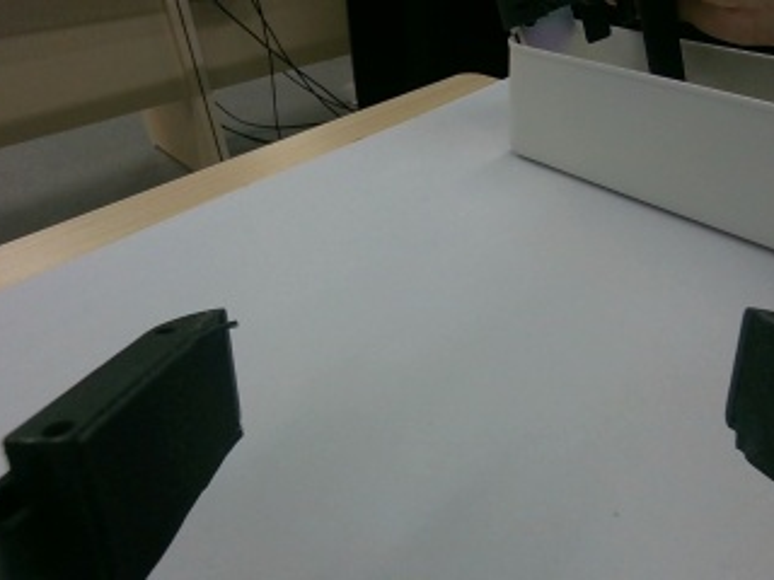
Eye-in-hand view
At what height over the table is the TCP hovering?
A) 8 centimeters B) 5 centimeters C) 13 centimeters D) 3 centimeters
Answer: C) 13 centimeters
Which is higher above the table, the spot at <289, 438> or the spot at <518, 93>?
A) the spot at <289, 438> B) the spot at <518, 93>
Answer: B) the spot at <518, 93>
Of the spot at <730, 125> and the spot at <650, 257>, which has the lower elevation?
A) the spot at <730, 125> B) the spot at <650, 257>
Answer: B) the spot at <650, 257>
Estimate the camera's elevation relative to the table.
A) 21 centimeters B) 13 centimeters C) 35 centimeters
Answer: A) 21 centimeters
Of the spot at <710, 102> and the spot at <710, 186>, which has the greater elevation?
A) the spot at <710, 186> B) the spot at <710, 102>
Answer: B) the spot at <710, 102>
